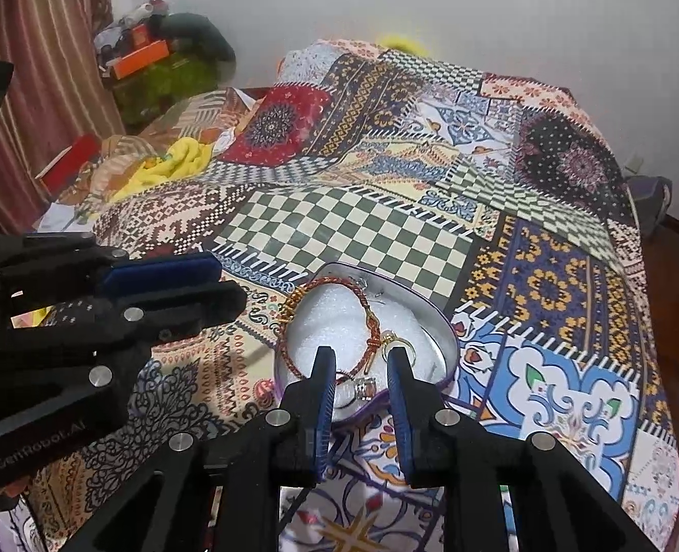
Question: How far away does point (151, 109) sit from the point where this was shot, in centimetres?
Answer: 122.9 centimetres or so.

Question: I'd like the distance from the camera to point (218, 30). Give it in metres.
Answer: It's 1.161 metres away.

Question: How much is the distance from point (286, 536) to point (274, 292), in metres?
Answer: My estimate is 0.157 metres.

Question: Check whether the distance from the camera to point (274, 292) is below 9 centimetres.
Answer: no

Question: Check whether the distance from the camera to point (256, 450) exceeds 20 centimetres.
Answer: no

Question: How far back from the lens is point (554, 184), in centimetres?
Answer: Somewhere near 41.8 centimetres.

